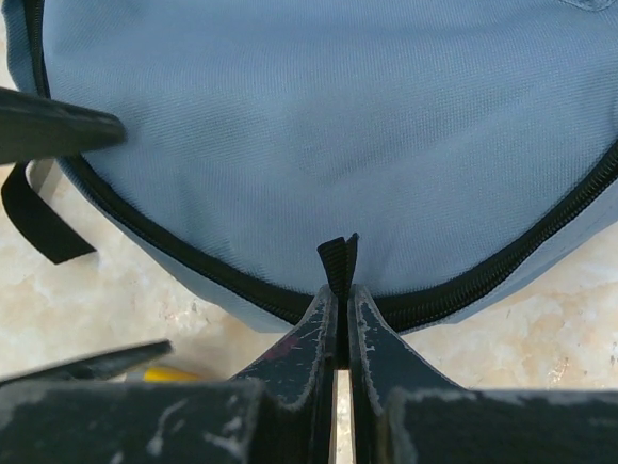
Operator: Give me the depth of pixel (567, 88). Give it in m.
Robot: About 0.157 metres.
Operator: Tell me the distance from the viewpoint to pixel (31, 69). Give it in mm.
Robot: About 213 millimetres.
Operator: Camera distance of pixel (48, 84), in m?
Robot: About 0.200 metres.
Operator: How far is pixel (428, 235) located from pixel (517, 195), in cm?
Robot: About 3.5 centimetres.
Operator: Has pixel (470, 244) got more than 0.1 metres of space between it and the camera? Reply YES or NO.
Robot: YES.
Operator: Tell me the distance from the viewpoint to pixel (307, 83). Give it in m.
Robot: About 0.177 metres.
